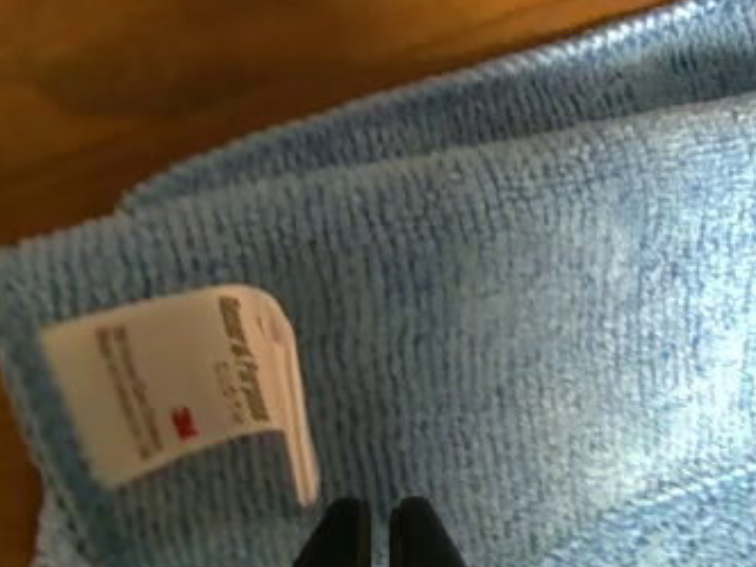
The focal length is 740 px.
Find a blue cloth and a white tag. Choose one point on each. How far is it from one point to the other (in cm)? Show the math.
Blue cloth: at (675, 263), depth ≈ 10.2 cm
White tag: at (178, 376), depth ≈ 8.6 cm
Offset across the image ≈ 6.6 cm
Depth offset = 10.2 - 8.6 = 1.6 cm
Total distance = √(offset across the image² + depth offset²) = √(6.6² + 1.6²) = 6.8 cm
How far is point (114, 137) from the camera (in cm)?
10.6
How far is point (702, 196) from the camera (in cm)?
10.1
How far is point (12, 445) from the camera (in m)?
0.10
